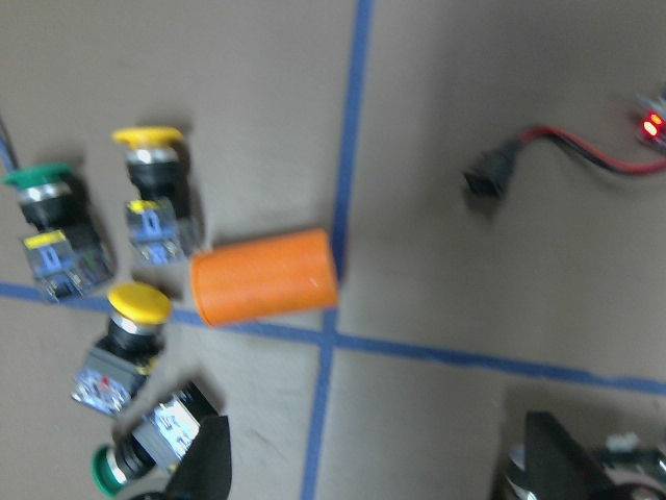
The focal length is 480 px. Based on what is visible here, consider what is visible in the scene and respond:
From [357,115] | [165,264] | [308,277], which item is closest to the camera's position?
[308,277]

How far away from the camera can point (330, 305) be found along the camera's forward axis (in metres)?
0.29

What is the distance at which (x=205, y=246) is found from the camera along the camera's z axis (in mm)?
318

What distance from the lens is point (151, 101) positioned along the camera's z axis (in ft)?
1.00

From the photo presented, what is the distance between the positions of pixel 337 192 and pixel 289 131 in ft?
0.16

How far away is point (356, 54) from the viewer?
29.5cm

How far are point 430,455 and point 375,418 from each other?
4.7cm

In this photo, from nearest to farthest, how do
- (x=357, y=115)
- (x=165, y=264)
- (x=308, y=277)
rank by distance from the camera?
1. (x=308, y=277)
2. (x=357, y=115)
3. (x=165, y=264)

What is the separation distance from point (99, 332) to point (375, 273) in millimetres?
192

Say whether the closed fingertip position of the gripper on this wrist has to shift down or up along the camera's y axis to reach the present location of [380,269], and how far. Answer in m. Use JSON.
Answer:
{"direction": "up", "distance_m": 0.046}

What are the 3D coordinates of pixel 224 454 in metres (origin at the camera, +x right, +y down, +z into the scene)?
(-0.032, 0.059, 0.140)

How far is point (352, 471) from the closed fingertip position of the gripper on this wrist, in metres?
0.20

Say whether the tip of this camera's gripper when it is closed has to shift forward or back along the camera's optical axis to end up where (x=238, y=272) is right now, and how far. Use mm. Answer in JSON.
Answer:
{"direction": "forward", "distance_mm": 120}

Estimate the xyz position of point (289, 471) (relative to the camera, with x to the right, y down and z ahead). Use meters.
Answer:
(-0.032, 0.154, 0.339)

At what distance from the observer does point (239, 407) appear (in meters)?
0.33

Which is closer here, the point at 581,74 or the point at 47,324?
the point at 581,74

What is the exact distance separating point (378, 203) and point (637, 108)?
0.17m

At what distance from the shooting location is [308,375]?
0.33 meters

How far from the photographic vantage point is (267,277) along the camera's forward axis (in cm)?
27.8

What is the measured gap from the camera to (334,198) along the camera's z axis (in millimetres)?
310

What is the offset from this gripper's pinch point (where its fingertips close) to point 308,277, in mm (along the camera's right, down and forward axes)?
(-28, -43, 116)

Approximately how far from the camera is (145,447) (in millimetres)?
307

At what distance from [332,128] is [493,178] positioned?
0.10m

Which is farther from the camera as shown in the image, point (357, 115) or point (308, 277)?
point (357, 115)

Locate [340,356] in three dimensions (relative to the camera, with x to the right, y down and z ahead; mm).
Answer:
(3, 71, 326)

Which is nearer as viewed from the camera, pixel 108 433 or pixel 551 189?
pixel 551 189

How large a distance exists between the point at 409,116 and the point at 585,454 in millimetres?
227
